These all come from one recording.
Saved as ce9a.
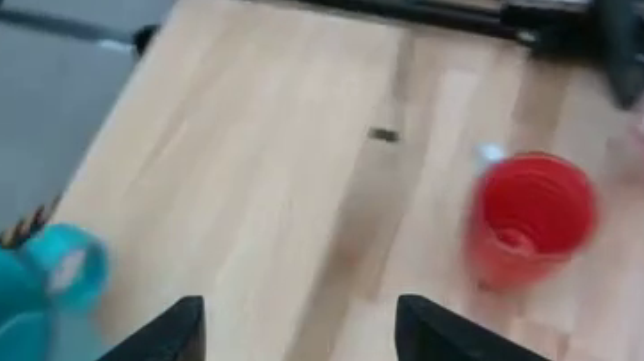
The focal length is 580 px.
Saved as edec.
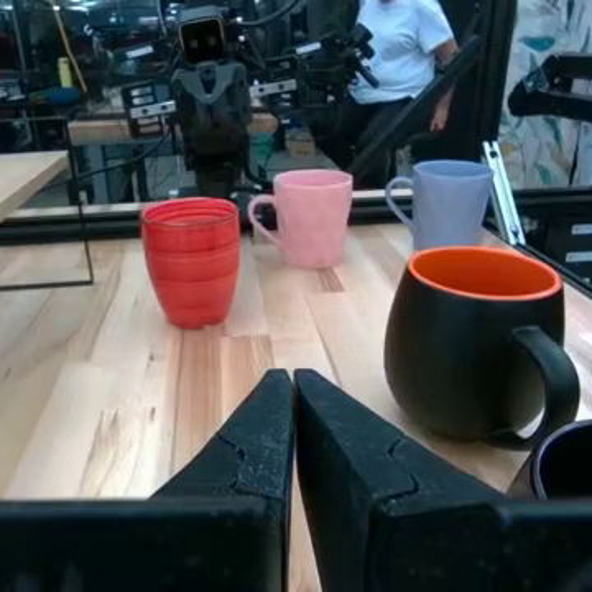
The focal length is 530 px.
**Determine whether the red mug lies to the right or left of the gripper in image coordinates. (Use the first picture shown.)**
right

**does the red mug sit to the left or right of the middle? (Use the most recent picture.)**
left

